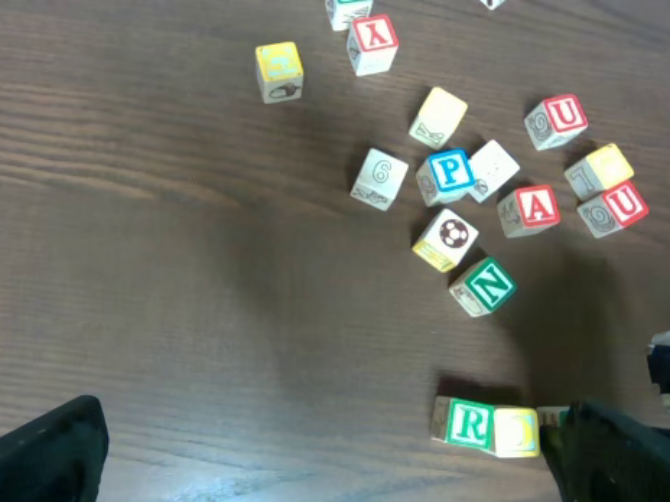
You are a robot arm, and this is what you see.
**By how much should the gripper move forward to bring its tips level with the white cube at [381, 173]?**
about 10.0in

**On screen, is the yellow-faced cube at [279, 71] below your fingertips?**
no

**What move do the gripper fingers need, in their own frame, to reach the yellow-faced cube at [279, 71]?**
1.4in to the left; 1.8in up; 11.6in forward

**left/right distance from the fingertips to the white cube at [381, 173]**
1.5in to the right

